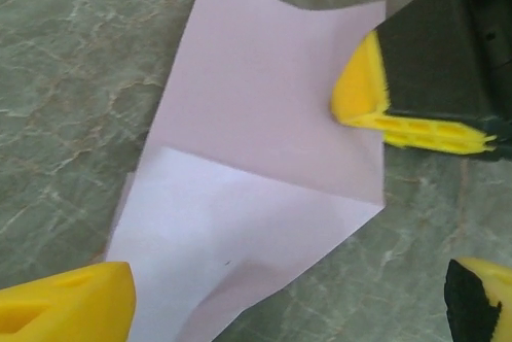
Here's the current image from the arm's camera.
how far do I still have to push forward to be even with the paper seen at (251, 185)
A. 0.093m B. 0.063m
B.
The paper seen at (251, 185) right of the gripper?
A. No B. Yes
A.
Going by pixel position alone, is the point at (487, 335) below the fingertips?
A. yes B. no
A.
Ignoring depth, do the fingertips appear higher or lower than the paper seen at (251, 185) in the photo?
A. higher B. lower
B.
